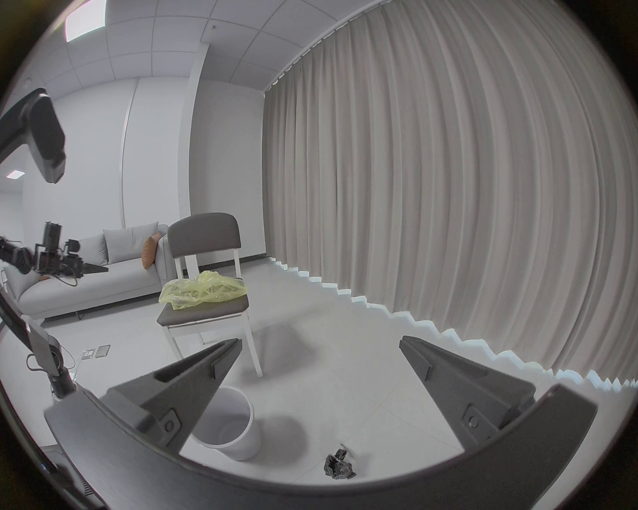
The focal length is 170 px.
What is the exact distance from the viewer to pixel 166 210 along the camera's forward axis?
1.404 meters

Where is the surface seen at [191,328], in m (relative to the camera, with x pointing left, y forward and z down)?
(0.501, 0.548, 0.285)

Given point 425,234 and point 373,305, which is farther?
point 373,305

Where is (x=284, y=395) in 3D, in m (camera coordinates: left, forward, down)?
(0.163, 0.661, 0.654)

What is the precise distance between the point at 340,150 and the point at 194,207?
202.1 cm

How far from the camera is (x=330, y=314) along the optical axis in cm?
132.2

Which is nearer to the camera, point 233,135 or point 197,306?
point 197,306

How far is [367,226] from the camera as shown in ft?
4.467

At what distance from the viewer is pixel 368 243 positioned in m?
1.389

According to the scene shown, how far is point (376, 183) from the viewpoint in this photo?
3.884ft

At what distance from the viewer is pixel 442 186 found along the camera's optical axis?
2.776 feet

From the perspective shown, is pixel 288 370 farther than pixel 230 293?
Yes

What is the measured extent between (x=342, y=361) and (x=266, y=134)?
300.4 cm

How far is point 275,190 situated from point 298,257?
39.96 inches

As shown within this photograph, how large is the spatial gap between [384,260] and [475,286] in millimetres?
655

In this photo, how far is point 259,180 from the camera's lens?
2526 mm

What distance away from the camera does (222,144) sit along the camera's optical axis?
80.65 inches

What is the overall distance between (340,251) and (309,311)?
595 mm

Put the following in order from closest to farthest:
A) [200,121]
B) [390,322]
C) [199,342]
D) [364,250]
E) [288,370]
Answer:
[288,370]
[199,342]
[390,322]
[364,250]
[200,121]

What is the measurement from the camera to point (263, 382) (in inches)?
28.58

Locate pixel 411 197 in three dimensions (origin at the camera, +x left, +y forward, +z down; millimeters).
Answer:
(-609, 1025, -384)

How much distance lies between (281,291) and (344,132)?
1618 mm

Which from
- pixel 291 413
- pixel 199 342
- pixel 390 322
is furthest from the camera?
pixel 390 322
